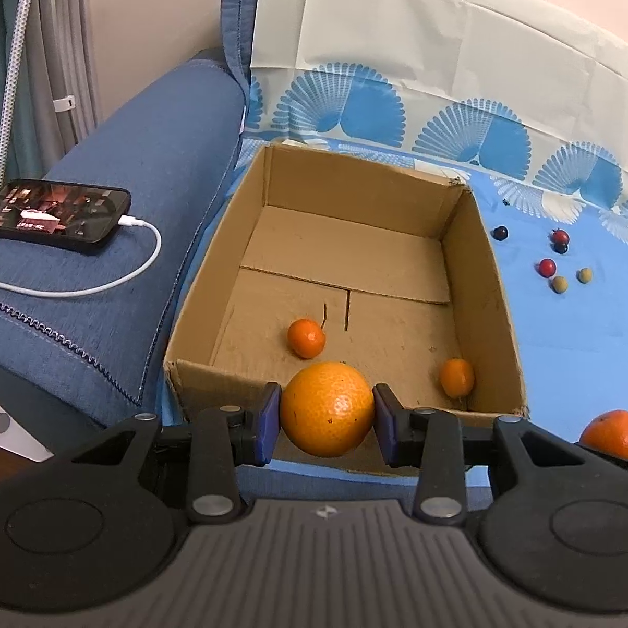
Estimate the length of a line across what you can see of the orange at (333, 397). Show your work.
Physical span ≈ 3.4 cm
Opposite edges: (302, 449), (352, 367)
Apparent span = √((352 − 302)² + (449 − 367)²) = 96 px
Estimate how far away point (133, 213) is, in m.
0.331
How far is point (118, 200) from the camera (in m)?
0.305
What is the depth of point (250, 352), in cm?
38.7
